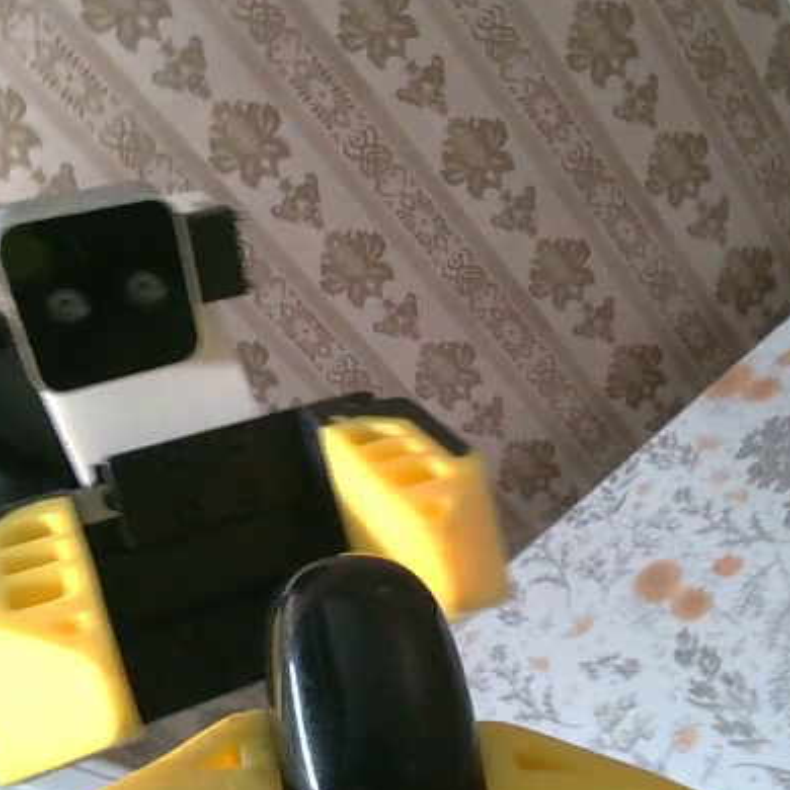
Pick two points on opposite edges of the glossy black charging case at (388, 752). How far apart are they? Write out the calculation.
Real size ≈ 1.9 cm
Edges: (283, 762), (478, 745)
Size in the image = √((478 − 283)² + (762 − 745)²) = 196 px
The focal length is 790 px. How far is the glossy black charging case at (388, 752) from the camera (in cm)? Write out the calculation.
Distance from the camera = focal length × real size ÷ size in the image = 790 × 1.9 ÷ 196 = 7.7 cm
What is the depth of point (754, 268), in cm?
77.6
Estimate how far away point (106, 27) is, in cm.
59.4
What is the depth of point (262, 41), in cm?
62.0
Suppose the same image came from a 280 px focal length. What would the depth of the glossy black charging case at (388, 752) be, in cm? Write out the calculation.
Distance from the camera = focal length × real size ÷ size in the image = 280 × 1.9 ÷ 196 = 2.7 cm
